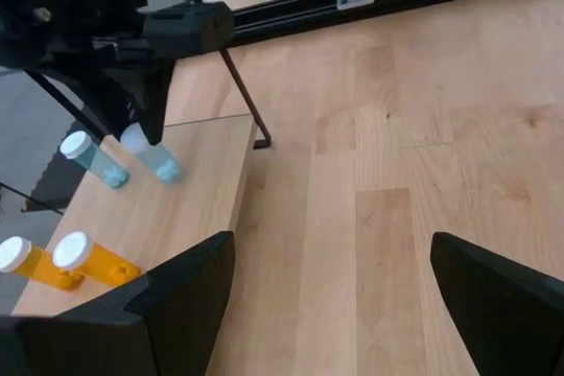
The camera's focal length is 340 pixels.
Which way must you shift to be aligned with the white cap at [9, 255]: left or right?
left
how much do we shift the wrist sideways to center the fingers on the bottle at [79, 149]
left 20.8 centimetres
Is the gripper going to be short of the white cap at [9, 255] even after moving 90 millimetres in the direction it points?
yes
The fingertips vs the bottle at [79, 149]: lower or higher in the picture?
lower
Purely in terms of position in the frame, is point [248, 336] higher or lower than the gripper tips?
lower
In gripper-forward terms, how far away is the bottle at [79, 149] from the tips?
roughly 19.5 centimetres
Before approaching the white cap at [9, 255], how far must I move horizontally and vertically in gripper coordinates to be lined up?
left 22.1 centimetres, then down 7.1 centimetres
